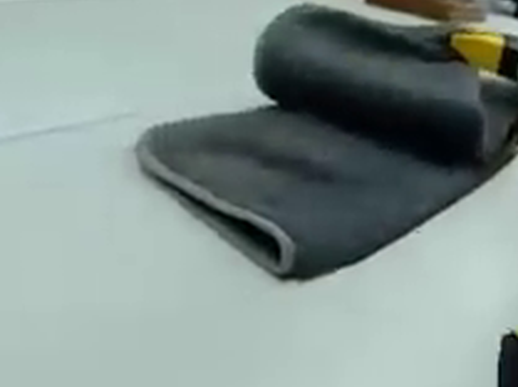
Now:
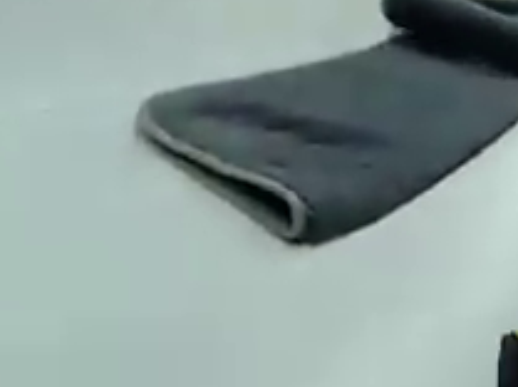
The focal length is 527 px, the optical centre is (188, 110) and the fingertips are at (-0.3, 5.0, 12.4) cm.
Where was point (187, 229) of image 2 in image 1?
[180, 259]
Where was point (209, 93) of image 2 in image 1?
[207, 127]
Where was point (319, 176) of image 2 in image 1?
[308, 215]
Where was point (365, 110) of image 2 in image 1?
[355, 153]
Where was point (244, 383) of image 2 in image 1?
out of view
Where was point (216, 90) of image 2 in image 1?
[214, 125]
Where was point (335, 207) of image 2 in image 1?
[322, 246]
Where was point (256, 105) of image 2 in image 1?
[252, 142]
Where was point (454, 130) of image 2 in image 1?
[438, 177]
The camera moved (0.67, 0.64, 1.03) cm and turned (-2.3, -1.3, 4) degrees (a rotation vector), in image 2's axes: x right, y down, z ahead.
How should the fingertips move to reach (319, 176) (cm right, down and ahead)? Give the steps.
In image 1: (308, 215)
Lens distortion: too large to triangulate
Depth ≈ 23.8 cm
Right of the camera ≈ 6.1 cm
Down from the camera ≈ 3.1 cm
From the fingertips = (right, down, depth) - fingertips = (6.1, 3.1, 23.8) - (-0.3, 5.0, 12.4) = (6.4, -1.9, 11.4) cm
If I closed now, would that point be between the fingertips? no
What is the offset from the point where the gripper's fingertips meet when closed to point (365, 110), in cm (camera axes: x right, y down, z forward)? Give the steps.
In image 1: (355, 153)
Lens distortion: small
With the camera's turn undone = (355, 153) rotated by (2.3, 1.3, -4) degrees = (370, 120)
Shift in y = 120 - 110 = 10 px
Pixels from centre = 120 - 110 = 10 px
Depth = (focal length × move down - pixels from centre × move ahead) / shift = (527 × 0.64 - 10 × 1.03) / 10 = (337.28 - 10.3) / 10 = 326.98 / 10 = 32.7 cm
Right of the camera ≈ 11.4 cm
Down from the camera ≈ 0.0 cm
From the fingertips = (right, down, depth) - fingertips = (11.4, 0.0, 32.7) - (-0.3, 5.0, 12.4) = (11.7, -5.0, 20.3) cm
If I closed now, would that point be between the fingertips? no
